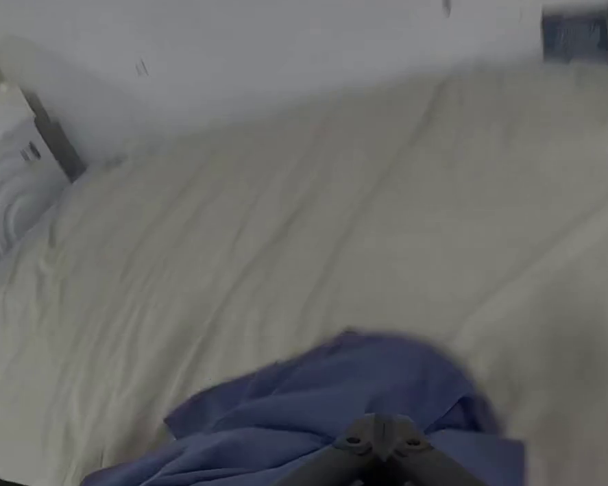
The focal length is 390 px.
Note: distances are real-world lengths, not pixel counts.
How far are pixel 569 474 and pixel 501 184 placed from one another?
0.313 meters

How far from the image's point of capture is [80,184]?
1.197 meters

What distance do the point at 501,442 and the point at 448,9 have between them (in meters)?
0.931

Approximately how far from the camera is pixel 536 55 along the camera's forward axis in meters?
0.623

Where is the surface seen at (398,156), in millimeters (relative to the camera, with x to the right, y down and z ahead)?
(128, -120, 517)

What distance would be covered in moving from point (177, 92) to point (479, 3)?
37.87 inches

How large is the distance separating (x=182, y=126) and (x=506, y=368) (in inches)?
43.77

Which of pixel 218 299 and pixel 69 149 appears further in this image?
pixel 69 149

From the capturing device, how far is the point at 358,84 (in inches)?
31.61

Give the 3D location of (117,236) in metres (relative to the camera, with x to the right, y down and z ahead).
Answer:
(-0.376, -0.014, 0.736)

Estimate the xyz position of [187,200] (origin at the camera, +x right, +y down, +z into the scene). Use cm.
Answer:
(-21.6, -7.7, 70.2)

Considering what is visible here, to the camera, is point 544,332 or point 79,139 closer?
point 544,332

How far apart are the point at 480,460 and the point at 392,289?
193 millimetres

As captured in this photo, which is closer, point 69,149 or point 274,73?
point 274,73

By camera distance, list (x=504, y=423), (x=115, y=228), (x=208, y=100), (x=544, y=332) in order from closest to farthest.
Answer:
(x=504, y=423) → (x=544, y=332) → (x=115, y=228) → (x=208, y=100)

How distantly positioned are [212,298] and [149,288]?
5.50 inches

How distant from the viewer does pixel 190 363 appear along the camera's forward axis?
1.348 ft

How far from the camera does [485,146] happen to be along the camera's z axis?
45.5cm

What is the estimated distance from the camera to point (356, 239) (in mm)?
432

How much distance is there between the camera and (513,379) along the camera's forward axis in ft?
0.810

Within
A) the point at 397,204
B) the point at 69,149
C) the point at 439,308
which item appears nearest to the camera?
the point at 439,308

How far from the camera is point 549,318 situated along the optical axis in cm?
26.3

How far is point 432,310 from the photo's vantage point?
0.326 m
